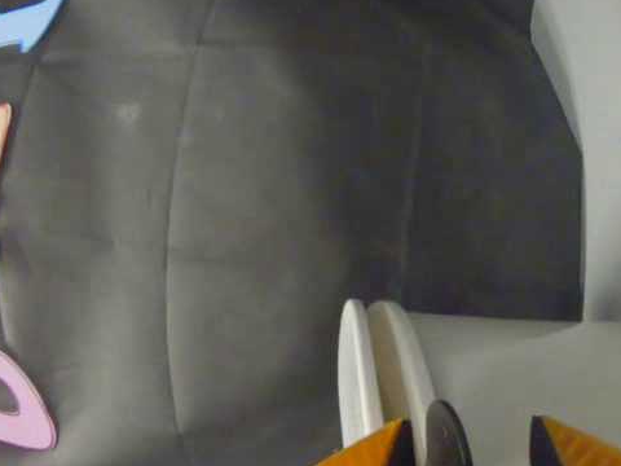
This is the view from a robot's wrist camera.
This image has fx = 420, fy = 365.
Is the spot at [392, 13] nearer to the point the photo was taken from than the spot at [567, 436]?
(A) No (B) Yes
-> A
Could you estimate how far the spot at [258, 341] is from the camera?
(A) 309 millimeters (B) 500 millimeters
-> B
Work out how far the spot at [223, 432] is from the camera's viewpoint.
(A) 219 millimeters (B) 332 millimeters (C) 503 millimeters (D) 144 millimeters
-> C
